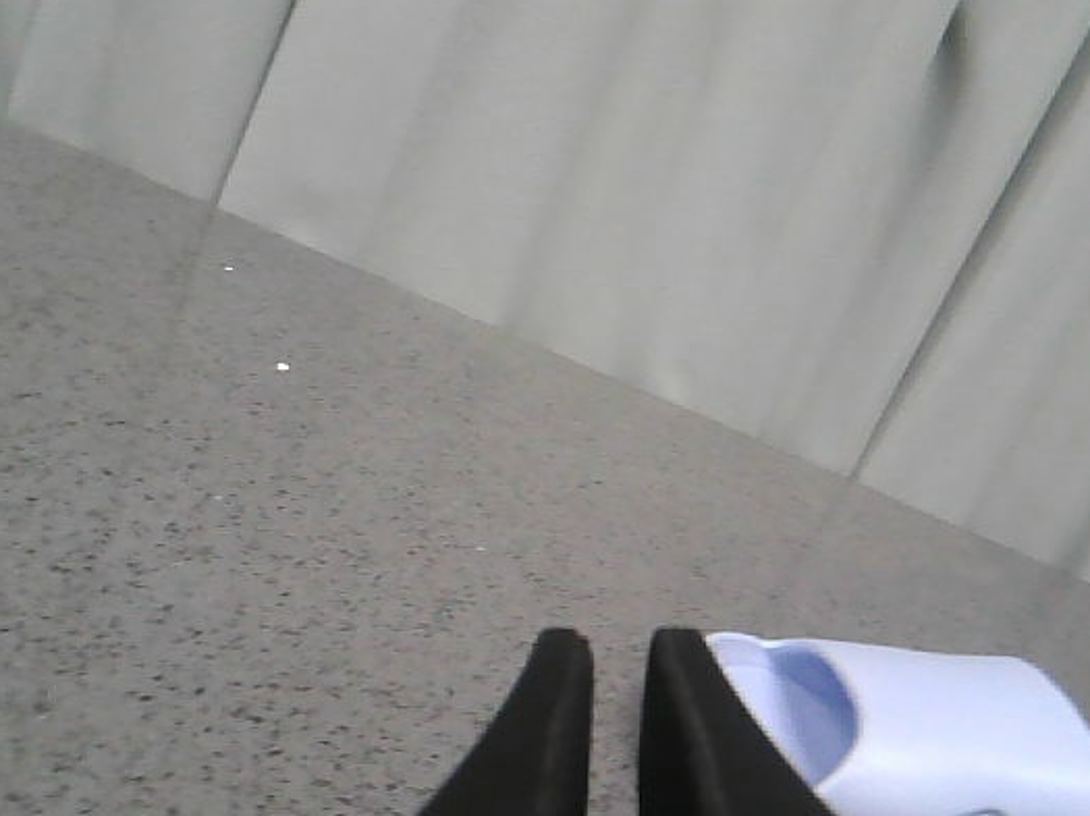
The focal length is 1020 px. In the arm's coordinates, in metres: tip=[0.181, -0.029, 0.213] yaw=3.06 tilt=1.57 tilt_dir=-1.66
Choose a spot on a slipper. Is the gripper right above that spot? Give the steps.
Slipper: pixel (956, 767)
Spot straight below the gripper: below the image
Gap right in the image: about 0.139 m
Gap up in the image: about 0.138 m
Image right, in the arm's axes = (cos(yaw), sin(yaw)) = (cos(3.06), sin(3.06)) = (-0.997, 0.082)
Image up, in the arm's axes = (-sin(yaw), cos(yaw)) = (-0.082, -0.997)
Move = gap right * image right + gap up * image up = 0.139 * (-0.997, 0.082) + 0.138 * (-0.082, -0.997) = (-0.150, -0.126) m
Goal = tip + move = (0.181, -0.029) + (-0.150, -0.126) = (0.031, -0.155) m
Distance to move = sqrt((-0.150)^2 + (-0.126)^2) = 0.196 m
Lined up (within 0.02 m)? 0.196 >= 0.02, so no
